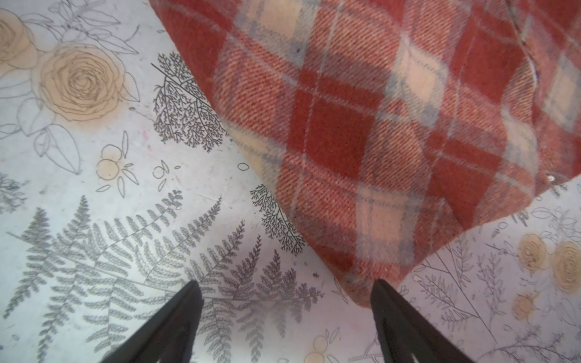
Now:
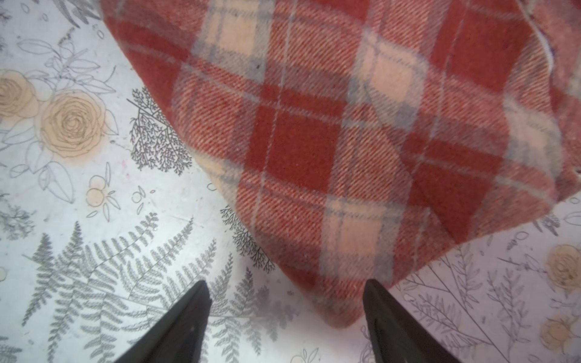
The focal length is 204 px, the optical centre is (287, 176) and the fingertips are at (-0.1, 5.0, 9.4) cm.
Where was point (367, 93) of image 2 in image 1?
[403, 89]
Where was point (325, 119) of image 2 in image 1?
[360, 110]
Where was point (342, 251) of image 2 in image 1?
[374, 235]
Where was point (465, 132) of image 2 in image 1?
[475, 133]
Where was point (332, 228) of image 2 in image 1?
[364, 213]
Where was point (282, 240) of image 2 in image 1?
[323, 221]
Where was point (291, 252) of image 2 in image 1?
[331, 233]
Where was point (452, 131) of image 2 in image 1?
[465, 132]
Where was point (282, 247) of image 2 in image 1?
[322, 229]
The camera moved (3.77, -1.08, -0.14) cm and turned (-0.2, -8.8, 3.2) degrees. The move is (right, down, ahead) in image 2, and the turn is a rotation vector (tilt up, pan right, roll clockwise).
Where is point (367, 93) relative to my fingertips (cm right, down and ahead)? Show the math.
In image 1: (403, 89)
Lens distortion: small
Without the rotation = (403, 89) rotated by (0.2, 8.8, -3.2) degrees = (443, 71)
Shift in x = 443 - 367 = 76 px
Pixels from centre = 443 - 287 = 156 px
Depth = (focal length · move right - pixels from centre · move ahead) / shift = (204 · 3.77 - 156 · (-0.14)) / 76 = (769.08 - (-21.84)) / 76 = 790.92 / 76 = 10.4 cm
Right of the camera ≈ 4.1 cm
Down from the camera ≈ -4.0 cm
From the fingertips = (right, down, depth) - fingertips = (4.1, -4.0, 10.4) - (-0.1, 5.0, 9.4) = (4.2, -9.0, 1.0) cm
If I closed now, would that point be between the fingertips? no
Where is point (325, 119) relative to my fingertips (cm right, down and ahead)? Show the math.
In image 1: (360, 110)
Lens distortion: small
Without the rotation = (360, 110) rotated by (0.2, 8.8, -3.2) degrees = (394, 99)
Shift in x = 394 - 325 = 69 px
Pixels from centre = 394 - 287 = 107 px
Depth = (focal length · move right - pixels from centre · move ahead) / shift = (204 · 3.77 - 107 · (-0.14)) / 69 = (769.08 - (-14.98)) / 69 = 784.06 / 69 = 11.4 cm
Right of the camera ≈ 2.2 cm
Down from the camera ≈ -3.0 cm
From the fingertips = (right, down, depth) - fingertips = (2.2, -3.0, 11.4) - (-0.1, 5.0, 9.4) = (2.3, -8.0, 2.0) cm
If I closed now, would that point be between the fingertips? no
